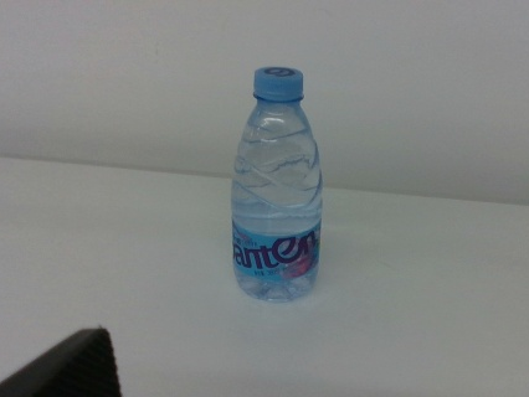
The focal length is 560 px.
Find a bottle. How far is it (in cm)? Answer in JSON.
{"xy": [276, 185], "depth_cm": 35.7}
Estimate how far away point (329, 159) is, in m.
0.624
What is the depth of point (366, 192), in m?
0.589
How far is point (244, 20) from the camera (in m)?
0.557
